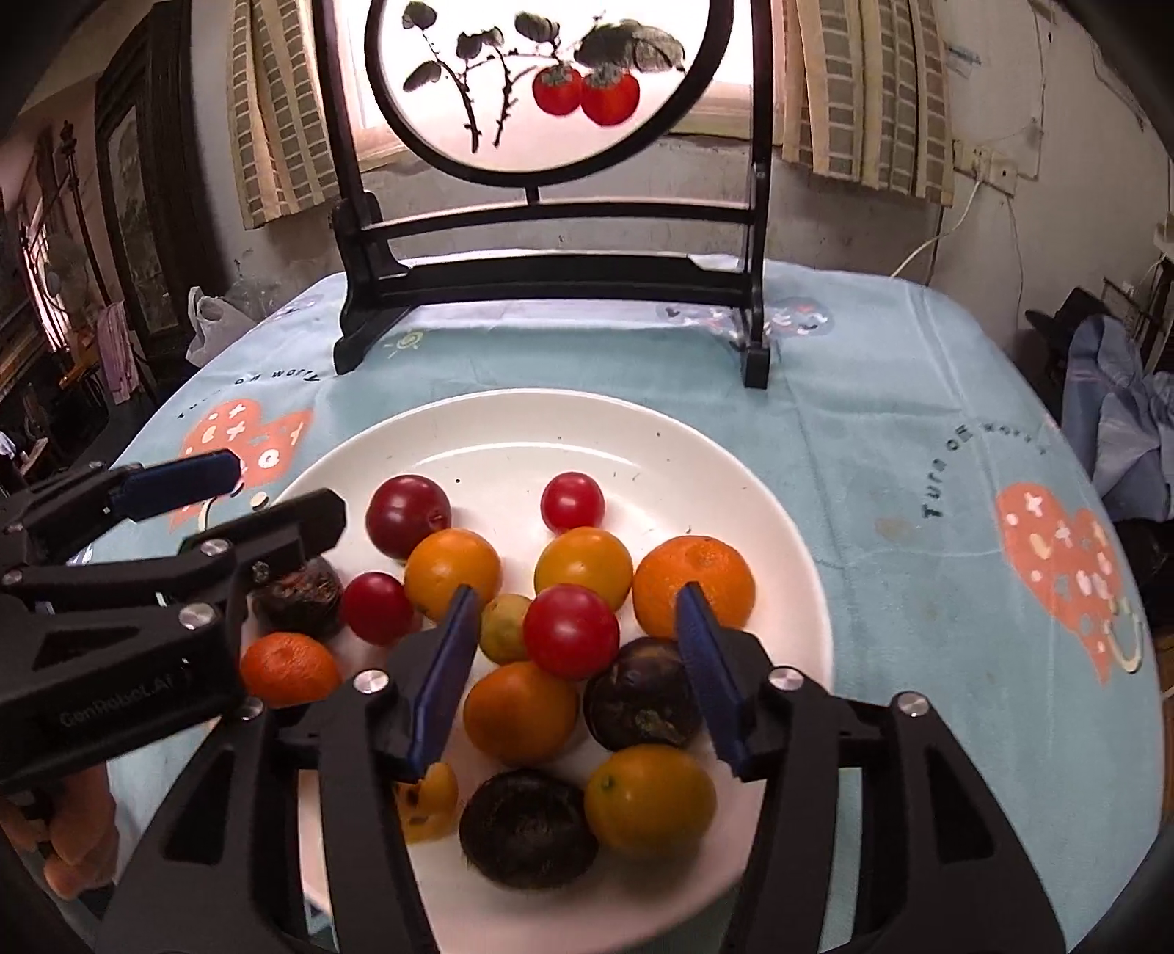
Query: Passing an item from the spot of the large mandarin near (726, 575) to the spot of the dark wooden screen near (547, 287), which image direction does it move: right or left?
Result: Left.
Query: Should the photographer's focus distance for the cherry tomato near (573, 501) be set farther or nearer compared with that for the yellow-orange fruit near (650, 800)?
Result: Farther.
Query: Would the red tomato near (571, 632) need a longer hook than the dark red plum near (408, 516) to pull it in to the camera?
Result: No.
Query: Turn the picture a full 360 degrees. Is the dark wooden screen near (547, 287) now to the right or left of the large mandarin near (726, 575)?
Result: Left.
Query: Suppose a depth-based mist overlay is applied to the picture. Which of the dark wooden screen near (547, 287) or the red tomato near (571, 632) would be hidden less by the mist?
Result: The red tomato.
